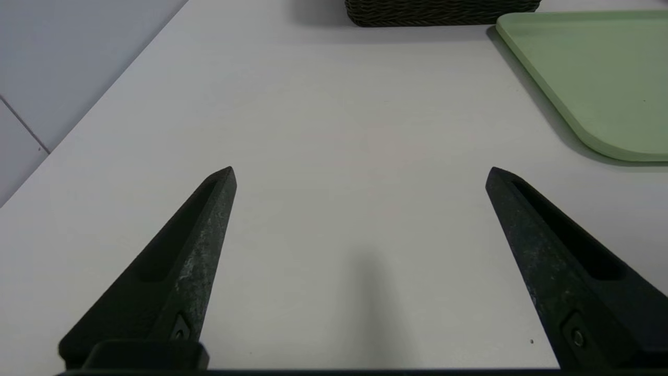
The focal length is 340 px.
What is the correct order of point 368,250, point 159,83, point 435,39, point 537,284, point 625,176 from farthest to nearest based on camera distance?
point 435,39
point 159,83
point 625,176
point 368,250
point 537,284

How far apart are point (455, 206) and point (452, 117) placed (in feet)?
0.327

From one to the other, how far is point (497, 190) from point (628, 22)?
0.449m

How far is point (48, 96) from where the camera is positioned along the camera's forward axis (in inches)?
11.07

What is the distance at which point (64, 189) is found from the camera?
9.84 inches

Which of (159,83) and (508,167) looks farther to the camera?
(159,83)

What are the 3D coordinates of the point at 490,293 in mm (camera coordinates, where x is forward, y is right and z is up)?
(185, 88, -60)

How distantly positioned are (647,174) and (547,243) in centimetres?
23.4

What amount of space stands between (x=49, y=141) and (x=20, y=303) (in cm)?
15.1

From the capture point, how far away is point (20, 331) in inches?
7.09

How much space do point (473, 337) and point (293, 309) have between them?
95mm

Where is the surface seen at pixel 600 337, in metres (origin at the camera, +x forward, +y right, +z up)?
(0.067, 0.055, -0.031)

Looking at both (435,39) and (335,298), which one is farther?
(435,39)

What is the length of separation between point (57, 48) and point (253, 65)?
172 mm

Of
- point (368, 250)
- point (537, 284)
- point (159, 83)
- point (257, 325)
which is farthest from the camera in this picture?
point (159, 83)

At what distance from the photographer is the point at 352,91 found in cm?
32.5

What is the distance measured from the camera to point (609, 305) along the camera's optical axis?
0.066 m

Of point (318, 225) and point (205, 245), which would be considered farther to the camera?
point (318, 225)

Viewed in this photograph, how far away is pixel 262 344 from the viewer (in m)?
0.172

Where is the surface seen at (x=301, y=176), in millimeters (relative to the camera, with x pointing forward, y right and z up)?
(251, -21, 7)

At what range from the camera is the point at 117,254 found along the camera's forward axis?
0.693 ft

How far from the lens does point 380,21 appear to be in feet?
1.366

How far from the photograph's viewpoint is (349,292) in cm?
18.9
